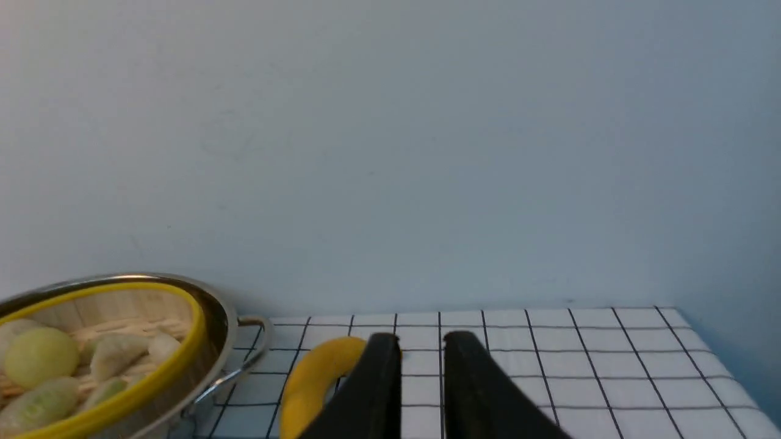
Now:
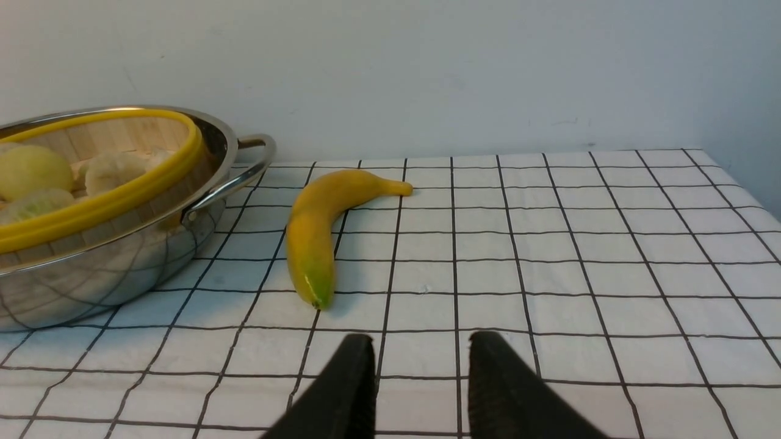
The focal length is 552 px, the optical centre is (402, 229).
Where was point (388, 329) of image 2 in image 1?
out of view
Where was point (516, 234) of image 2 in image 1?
hidden
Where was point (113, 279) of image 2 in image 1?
out of view
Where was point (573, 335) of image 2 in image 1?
out of view
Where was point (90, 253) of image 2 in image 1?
out of view
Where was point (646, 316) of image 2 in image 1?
out of view
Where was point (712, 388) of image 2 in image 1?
out of view
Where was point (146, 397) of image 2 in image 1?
out of view
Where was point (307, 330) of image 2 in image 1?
out of view
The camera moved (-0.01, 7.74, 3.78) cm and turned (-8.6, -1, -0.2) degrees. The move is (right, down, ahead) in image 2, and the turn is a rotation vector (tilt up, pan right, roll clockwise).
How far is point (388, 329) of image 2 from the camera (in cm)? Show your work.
Same point in image 1: out of view, so can't triangulate
Depth by eye ≈ 37.0 cm
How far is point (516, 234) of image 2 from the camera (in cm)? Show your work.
Same point in image 1: hidden, so can't triangulate
Depth by eye ≈ 45.5 cm
